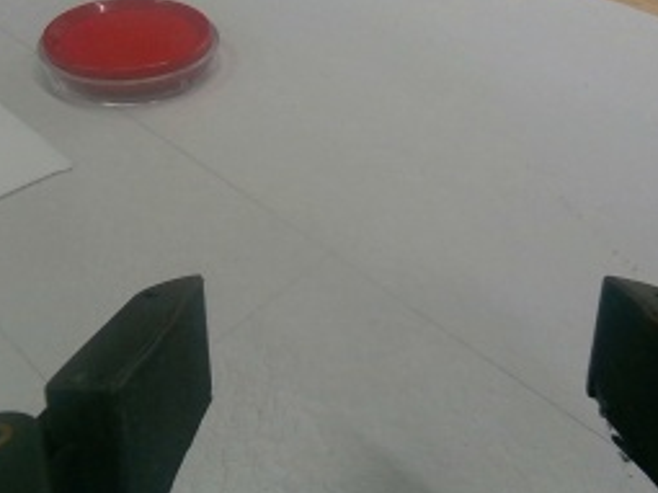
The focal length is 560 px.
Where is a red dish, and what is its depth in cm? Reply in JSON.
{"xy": [127, 45], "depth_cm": 25.4}
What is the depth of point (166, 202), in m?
0.205
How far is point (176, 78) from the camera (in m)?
0.246
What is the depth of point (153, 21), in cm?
27.0
